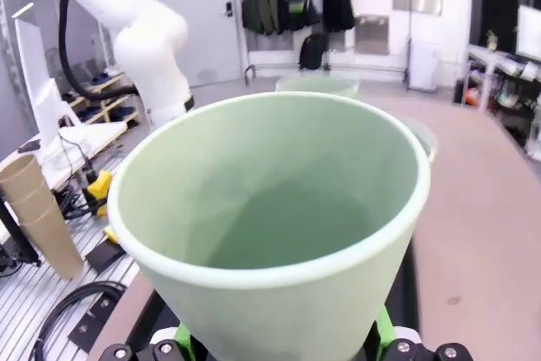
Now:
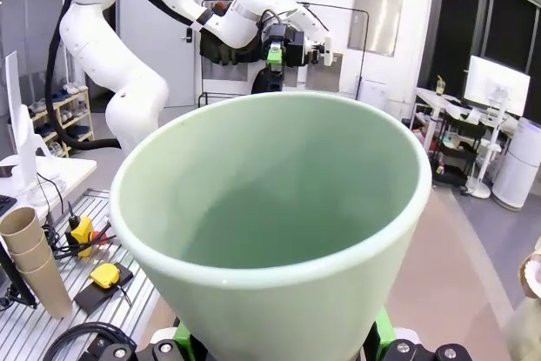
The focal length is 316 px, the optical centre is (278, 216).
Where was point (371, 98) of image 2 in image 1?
[424, 59]
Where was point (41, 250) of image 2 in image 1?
[39, 197]
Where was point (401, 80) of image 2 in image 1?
[452, 38]
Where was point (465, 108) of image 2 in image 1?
[520, 63]
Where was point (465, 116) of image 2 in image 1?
[520, 73]
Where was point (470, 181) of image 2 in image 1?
[529, 143]
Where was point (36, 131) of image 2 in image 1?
[79, 114]
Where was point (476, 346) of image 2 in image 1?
out of view
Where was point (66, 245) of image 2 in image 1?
[84, 203]
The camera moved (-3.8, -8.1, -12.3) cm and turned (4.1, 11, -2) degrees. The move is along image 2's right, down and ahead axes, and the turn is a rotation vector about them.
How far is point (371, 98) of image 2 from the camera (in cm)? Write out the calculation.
In image 1: (424, 59)
Lens distortion: too large to triangulate
Depth by eye ≈ 362.3 cm
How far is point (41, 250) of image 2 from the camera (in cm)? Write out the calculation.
In image 1: (39, 197)
Lens distortion: too large to triangulate
Depth by eye ≈ 46.6 cm
